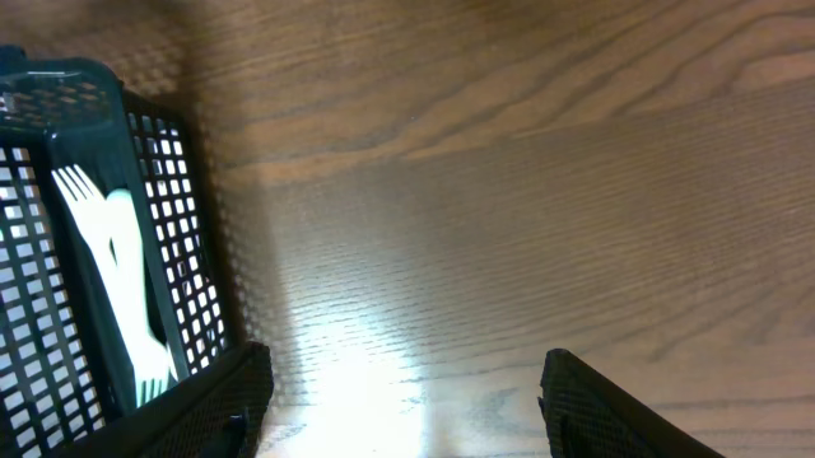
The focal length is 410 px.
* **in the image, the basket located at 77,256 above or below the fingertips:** Above
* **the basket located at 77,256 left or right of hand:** Left
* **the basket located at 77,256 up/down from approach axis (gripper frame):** Down 7.0 centimeters
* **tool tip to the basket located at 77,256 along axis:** 18.5 centimeters
